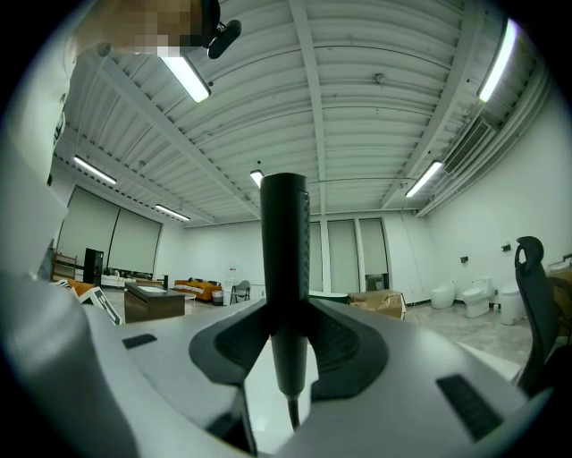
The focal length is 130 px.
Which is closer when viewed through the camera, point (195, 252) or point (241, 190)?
point (241, 190)

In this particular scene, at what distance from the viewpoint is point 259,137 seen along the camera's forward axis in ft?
5.80

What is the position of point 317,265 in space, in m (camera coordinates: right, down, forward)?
(0.866, 0.981, 3.741)

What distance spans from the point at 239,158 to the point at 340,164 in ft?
6.06

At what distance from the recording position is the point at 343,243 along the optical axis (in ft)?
12.29

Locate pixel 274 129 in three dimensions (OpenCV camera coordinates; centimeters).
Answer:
(-17.9, -144.5, 164.5)

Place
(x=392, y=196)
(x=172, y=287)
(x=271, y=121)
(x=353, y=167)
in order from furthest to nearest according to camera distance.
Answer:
1. (x=172, y=287)
2. (x=392, y=196)
3. (x=353, y=167)
4. (x=271, y=121)

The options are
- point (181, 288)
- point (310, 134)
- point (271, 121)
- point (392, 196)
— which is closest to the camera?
point (271, 121)

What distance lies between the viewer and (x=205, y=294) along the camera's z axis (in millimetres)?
3434

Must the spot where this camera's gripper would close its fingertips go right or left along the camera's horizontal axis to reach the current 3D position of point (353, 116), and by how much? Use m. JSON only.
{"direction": "right", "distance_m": 0.886}

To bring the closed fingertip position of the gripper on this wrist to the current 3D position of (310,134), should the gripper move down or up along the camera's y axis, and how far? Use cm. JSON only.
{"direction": "up", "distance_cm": 147.0}

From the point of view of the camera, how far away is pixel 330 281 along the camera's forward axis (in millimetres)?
3456

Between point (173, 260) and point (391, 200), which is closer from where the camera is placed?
point (391, 200)

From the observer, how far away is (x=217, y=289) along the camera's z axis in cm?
374.4

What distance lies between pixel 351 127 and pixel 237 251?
428.6 centimetres

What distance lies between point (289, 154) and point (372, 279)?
368.5 centimetres

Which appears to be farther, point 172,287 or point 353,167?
point 172,287

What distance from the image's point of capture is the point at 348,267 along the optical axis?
11.535 feet

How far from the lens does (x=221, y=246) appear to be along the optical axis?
441.2 cm

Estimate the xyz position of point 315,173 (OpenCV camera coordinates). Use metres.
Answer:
(0.569, -1.156, 2.537)

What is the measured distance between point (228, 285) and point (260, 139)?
3.79m

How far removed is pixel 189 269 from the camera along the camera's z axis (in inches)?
174.40

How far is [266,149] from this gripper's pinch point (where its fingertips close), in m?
2.37

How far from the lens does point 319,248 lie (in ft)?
12.68

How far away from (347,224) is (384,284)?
202.1 cm

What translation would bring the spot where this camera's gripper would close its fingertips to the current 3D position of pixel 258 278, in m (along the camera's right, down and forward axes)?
(-0.841, 1.357, 3.709)

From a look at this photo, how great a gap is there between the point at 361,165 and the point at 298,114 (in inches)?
59.70
